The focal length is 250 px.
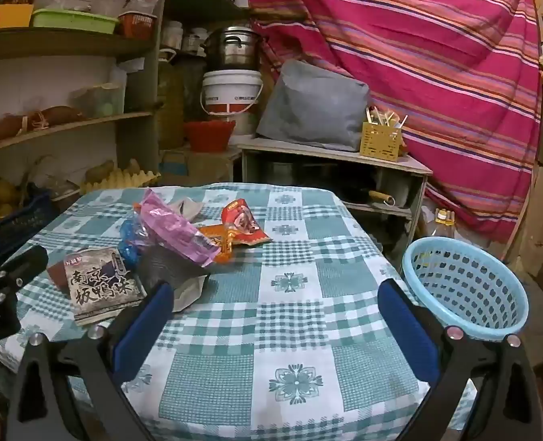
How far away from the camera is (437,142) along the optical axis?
1.000 metres

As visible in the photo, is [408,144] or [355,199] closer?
[355,199]

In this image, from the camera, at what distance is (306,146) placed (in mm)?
994

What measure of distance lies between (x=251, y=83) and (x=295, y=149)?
44.0 centimetres

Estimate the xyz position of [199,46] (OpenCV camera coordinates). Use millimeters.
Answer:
(-400, -945, 1064)

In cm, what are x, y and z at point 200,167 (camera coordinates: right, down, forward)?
(-27.1, -20.0, 90.1)

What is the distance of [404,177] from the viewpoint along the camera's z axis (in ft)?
2.870

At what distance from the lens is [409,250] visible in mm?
348

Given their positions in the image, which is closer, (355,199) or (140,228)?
(140,228)

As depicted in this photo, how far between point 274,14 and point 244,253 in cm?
131.1

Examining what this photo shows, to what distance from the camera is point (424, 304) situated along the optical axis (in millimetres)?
254

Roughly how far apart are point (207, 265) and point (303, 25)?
1.265m

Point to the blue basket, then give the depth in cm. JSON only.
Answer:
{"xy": [463, 290], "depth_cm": 37.6}

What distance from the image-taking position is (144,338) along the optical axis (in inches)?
3.07

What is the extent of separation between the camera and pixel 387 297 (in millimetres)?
96

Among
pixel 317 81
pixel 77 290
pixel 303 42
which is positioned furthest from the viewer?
pixel 303 42

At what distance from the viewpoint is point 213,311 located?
26.9cm

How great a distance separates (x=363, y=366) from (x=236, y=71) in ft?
3.786
